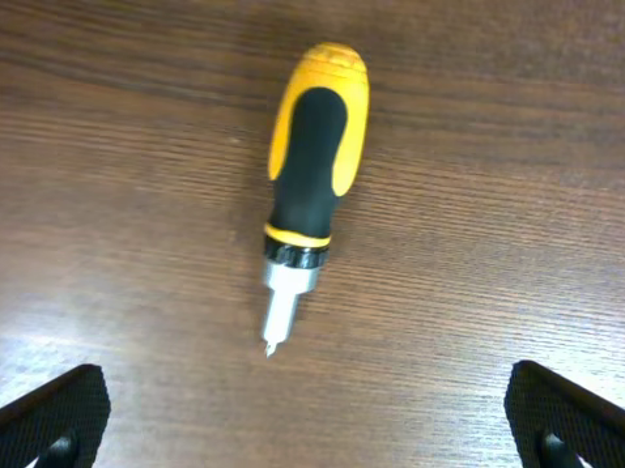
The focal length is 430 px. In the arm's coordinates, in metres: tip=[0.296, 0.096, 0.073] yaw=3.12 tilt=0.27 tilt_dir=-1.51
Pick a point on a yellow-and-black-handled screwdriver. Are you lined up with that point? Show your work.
Yellow-and-black-handled screwdriver: pixel (322, 118)
Going straight down, the gripper lands at: (311, 295)
Error right in the image ≈ 0.003 m
Error up in the image ≈ 0.063 m
Image right, in the arm's axes = (cos(yaw), sin(yaw)) = (cos(3.12), sin(3.12)) = (-1.000, 0.022)
Image up, in the arm's axes = (-sin(yaw), cos(yaw)) = (-0.022, -1.000)
Move = error right × image right + error up × image up = 0.003 × (-1.000, 0.022) + 0.063 × (-0.022, -1.000) = (-0.004, -0.063) m
Goal = tip + move = (0.296, 0.096) + (-0.004, -0.063) = (0.292, 0.033) m
Length of the move = √((-0.004)² + (-0.063)²) = 0.063 m
Lined up (within 0.02 m)? 0.063 ≥ 0.02, so no
